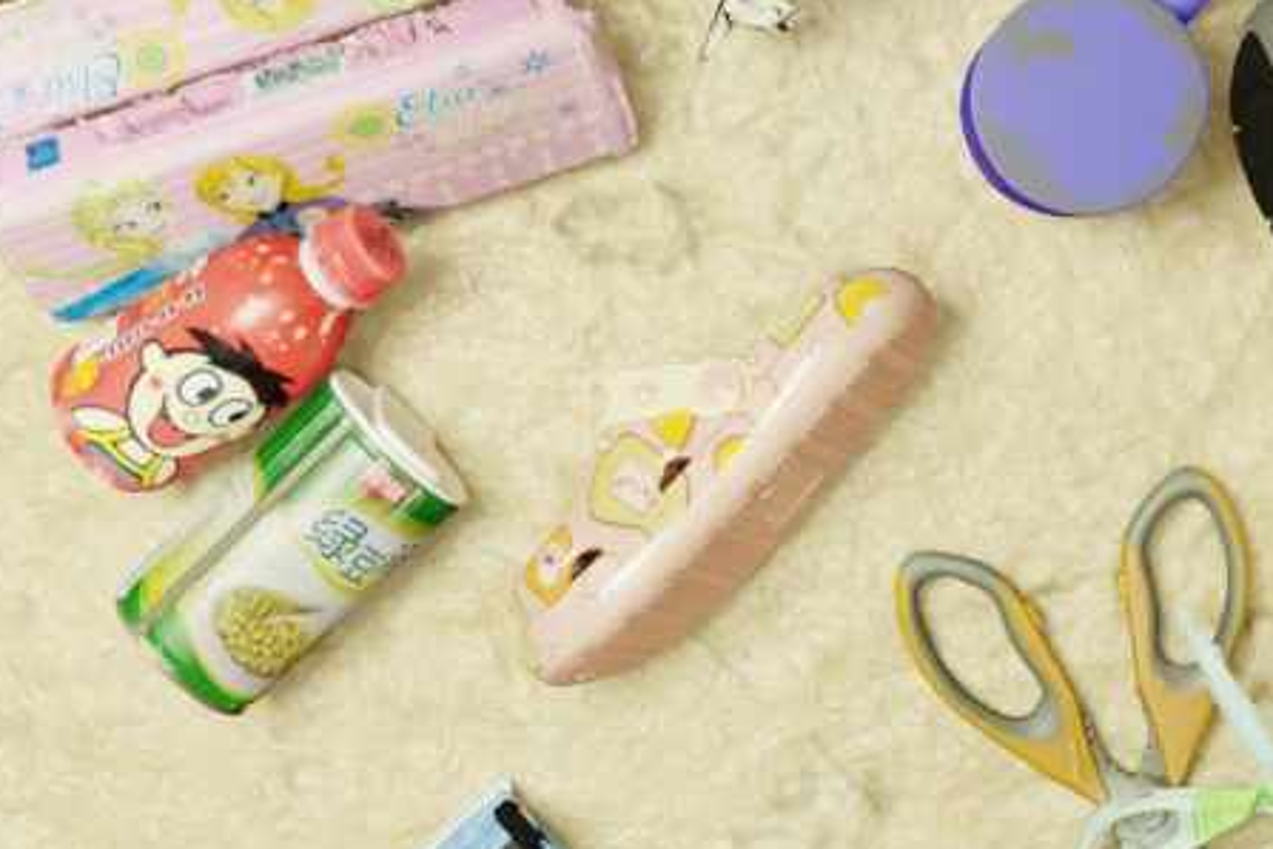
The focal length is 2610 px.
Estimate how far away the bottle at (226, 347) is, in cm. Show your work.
Edge pixels: (70, 450), (395, 229)
Physical span across the line of sight: about 14.1 cm
Apparent span = sqrt((395 - 70)^2 + (450 - 229)^2) = 393 px
Depth = focal length * physical span / apparent span = 2610 * 14.1 / 393 = 93.6 cm
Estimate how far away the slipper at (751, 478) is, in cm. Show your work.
Edge pixels: (890, 267), (533, 672)
Physical span across the line of sight: about 19.5 cm
Apparent span = sqrt((890 - 533)^2 + (672 - 267)^2) = 540 px
Depth = focal length * physical span / apparent span = 2610 * 19.5 / 540 = 94.2 cm
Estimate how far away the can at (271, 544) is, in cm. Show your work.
Edge pixels: (162, 664), (420, 418)
Physical span across the line of sight: about 13.0 cm
Apparent span = sqrt((420 - 162)^2 + (664 - 418)^2) = 356 px
Depth = focal length * physical span / apparent span = 2610 * 13.0 / 356 = 95.3 cm
